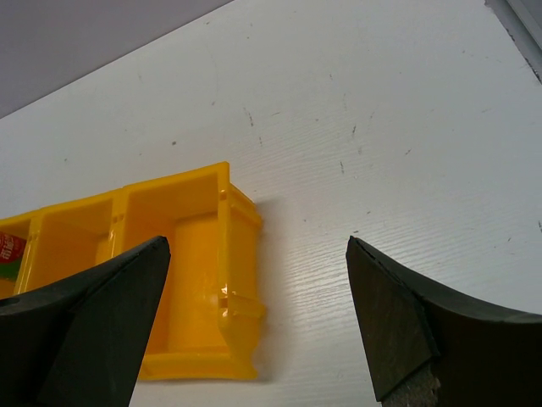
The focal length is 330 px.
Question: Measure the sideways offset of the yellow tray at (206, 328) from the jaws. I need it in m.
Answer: Left 0.059 metres.

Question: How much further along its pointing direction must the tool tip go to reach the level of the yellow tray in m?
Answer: 0.034 metres.

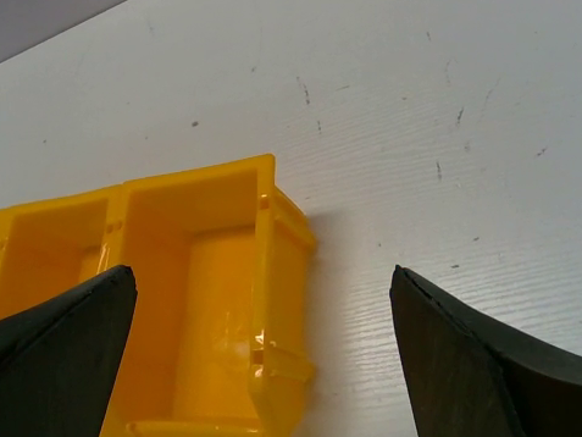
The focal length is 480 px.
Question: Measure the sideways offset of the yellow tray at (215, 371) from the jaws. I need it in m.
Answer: Left 0.042 metres.

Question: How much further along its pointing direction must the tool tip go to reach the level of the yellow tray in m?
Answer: 0.053 metres.

